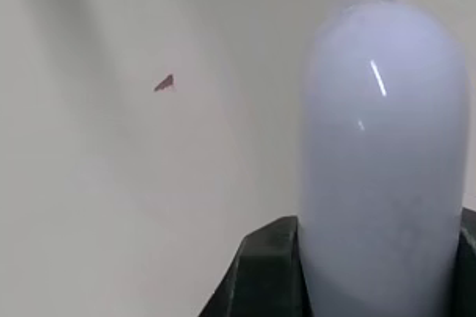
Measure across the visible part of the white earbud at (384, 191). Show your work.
Physical span ≈ 2.0 cm
Edges: (303, 188), (462, 194)
Span in the image = sqrt((462 - 303)^2 + (194 - 188)^2) = 159 px
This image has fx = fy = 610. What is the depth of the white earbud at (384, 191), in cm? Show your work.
Depth = focal length * physical span / span in the image = 610 * 2.0 / 159 = 7.7 cm
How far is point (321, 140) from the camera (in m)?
0.074
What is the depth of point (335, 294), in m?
0.075
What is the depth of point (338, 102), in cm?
7.2
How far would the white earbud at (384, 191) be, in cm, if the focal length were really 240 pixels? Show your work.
Depth = focal length * physical span / span in the image = 240 * 2.0 / 159 = 3.0 cm
